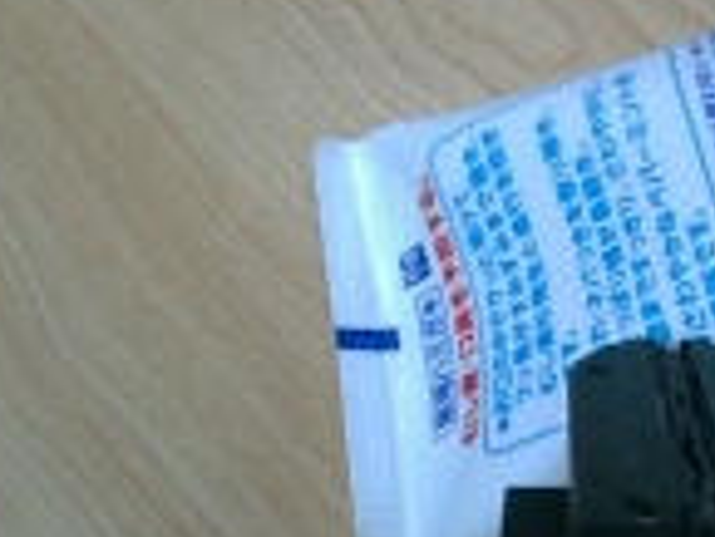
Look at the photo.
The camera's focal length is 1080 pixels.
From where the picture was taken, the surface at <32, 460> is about 151 mm away.
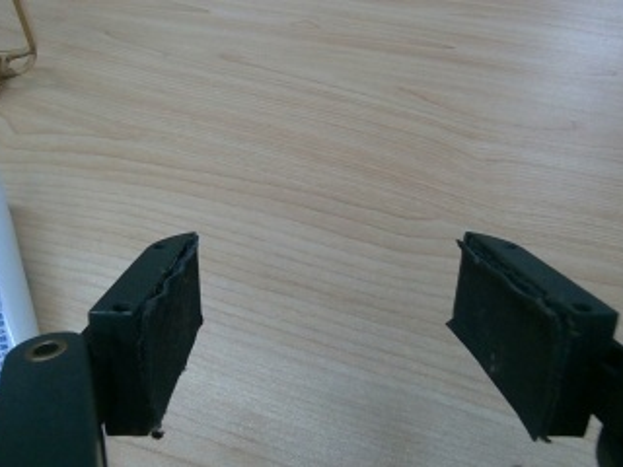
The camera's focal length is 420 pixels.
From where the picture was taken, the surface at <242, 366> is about 146 mm away.
